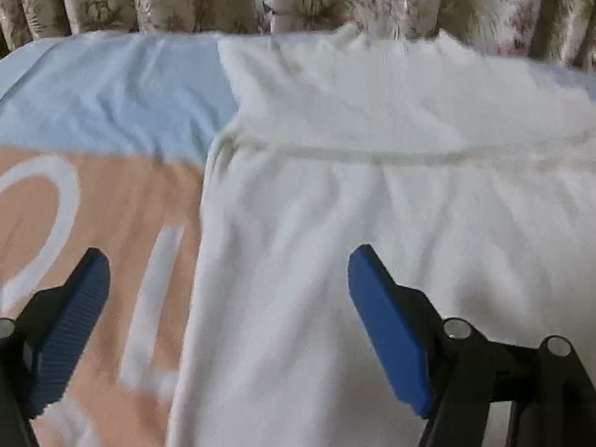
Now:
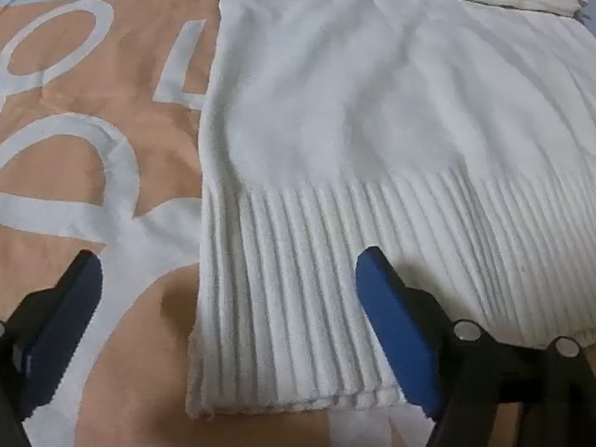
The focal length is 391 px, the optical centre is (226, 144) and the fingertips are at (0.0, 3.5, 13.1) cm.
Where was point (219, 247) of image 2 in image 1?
out of view
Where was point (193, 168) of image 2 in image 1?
out of view
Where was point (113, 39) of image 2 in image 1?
[76, 248]
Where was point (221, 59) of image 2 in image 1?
[196, 329]
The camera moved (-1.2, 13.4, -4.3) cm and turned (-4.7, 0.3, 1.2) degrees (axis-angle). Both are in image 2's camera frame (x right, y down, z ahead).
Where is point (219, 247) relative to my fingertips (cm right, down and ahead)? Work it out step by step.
Match in image 1: out of view, so can't triangulate
Depth by eye ≈ 14.3 cm
Right of the camera = (x - centre x) · depth / focal length = (219 - 226) · 14.3 / 391 = -0.3 cm
Down from the camera = (y - centre y) · depth / focal length = (247 - 144) · 14.3 / 391 = 3.8 cm
Offset = (right, down, depth) - fingertips = (-0.3, 3.8, 14.3) - (0.0, 3.5, 13.1) = (-0.3, 0.3, 1.2) cm
Would closing now pinch that exact spot? maybe
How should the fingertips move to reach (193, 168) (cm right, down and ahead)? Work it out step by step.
Match in image 1: out of view, so can't triangulate
Depth by eye ≈ 18.3 cm
Right of the camera = (x - centre x) · depth / focal length = (193 - 226) · 18.3 / 391 = -1.5 cm
Down from the camera = (y - centre y) · depth / focal length = (168 - 144) · 18.3 / 391 = 1.1 cm
Offset = (right, down, depth) - fingertips = (-1.5, 1.1, 18.3) - (0.0, 3.5, 13.1) = (-1.5, -2.4, 5.2) cm
Would closing now pinch that exact spot? no
